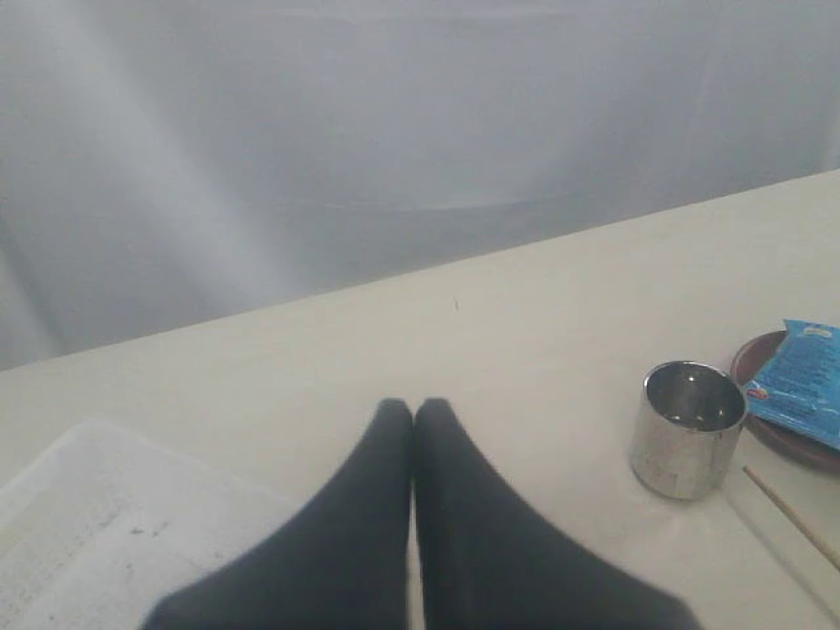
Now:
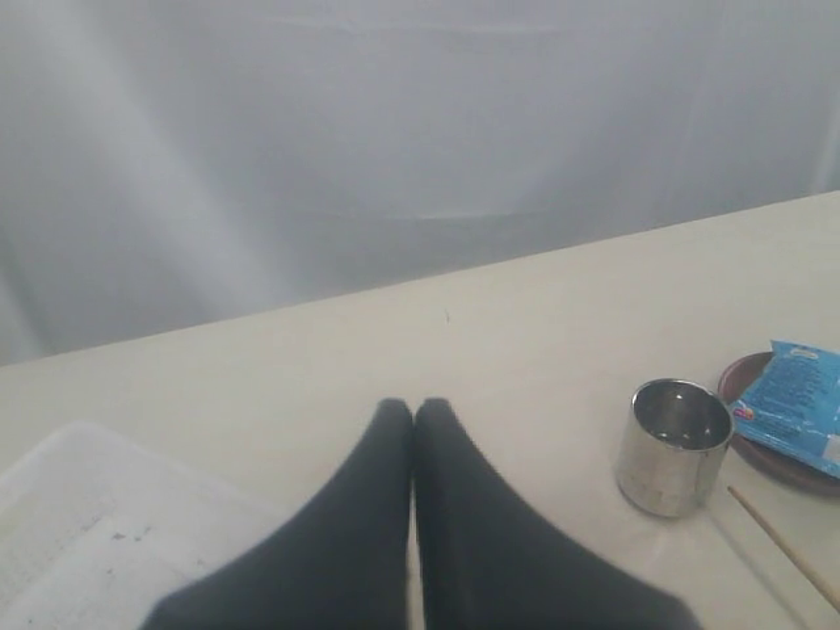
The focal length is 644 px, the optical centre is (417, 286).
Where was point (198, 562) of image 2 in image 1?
[216, 555]
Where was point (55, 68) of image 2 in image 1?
[58, 69]
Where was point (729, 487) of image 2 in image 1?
[744, 468]
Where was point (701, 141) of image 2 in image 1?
[709, 120]
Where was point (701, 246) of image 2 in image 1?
[711, 226]
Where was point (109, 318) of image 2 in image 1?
[121, 316]
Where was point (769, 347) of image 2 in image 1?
[782, 326]
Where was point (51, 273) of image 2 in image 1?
[62, 274]
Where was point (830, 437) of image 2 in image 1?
out of view
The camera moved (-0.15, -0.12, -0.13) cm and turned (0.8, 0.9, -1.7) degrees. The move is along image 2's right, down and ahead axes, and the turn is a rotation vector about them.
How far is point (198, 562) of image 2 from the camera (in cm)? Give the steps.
In image 1: (216, 555)
Lens distortion: small
With the camera's turn undone = (216, 555) rotated by (-0.8, -0.9, 1.7) degrees = (195, 561)
Shift in x = 195 - 198 = -3 px, too small to triangulate
Depth by eye: about 44.7 cm
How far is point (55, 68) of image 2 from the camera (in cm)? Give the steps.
In image 1: (58, 69)
Lens distortion: small
With the camera's turn undone = (58, 69) rotated by (-0.8, -0.9, 1.7) degrees = (53, 66)
Shift in x = 53 - 55 = -2 px, too small to triangulate
Depth by eye: about 72.6 cm
